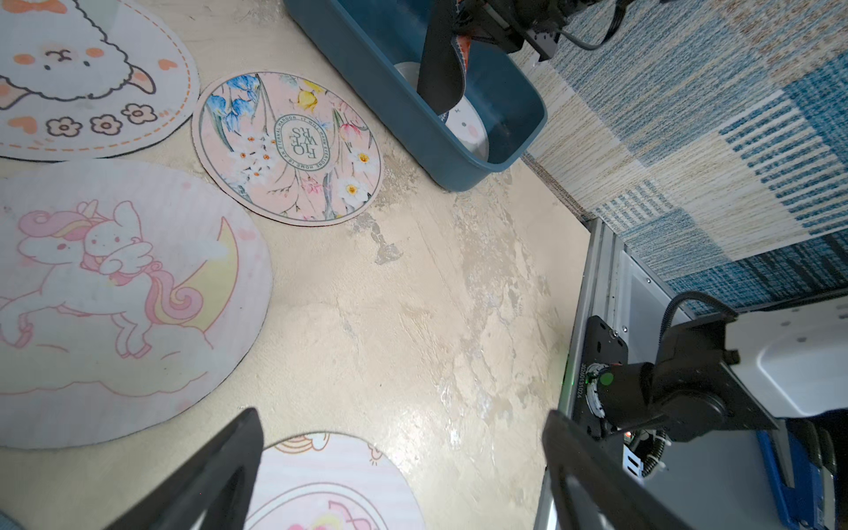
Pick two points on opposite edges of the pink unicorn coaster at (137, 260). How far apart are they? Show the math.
Actual size: about 17.2 cm
Edges: (135, 162), (135, 430)
Size in the image = 430 - 162 = 268 px
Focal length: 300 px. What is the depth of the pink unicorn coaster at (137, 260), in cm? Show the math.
Distance from the camera = focal length * actual size / size in the image = 300 * 17.2 / 268 = 19.3 cm
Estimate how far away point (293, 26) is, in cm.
35.2
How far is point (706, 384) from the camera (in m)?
0.245
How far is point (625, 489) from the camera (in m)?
0.064
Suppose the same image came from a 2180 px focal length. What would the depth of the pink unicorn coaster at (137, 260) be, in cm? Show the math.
Distance from the camera = focal length * actual size / size in the image = 2180 * 17.2 / 268 = 139.9 cm
